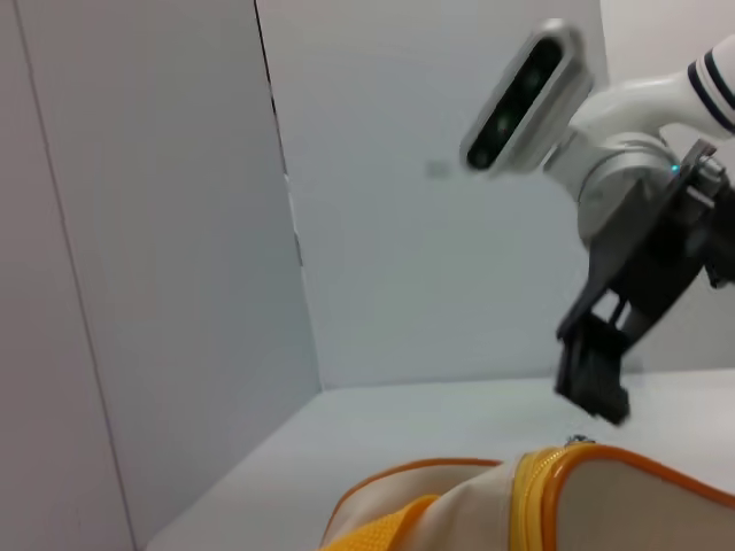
Please tell me the depth of point x=435, y=117 as seen from the camera. Answer: 830 mm
Let me know the depth of point x=355, y=418. Answer: 797 mm
what is distance between point x=156, y=93 and point x=456, y=180 Answer: 355 mm
From this vantage point, how far off is point x=679, y=144? Answer: 756 mm
How distant is point x=435, y=117 from point x=355, y=418? Answer: 365 mm
From this vantage point, how far off is point x=156, y=93? Answer: 671 mm
Please tell me the depth of point x=502, y=52 as seen from the camera. Answer: 792 mm
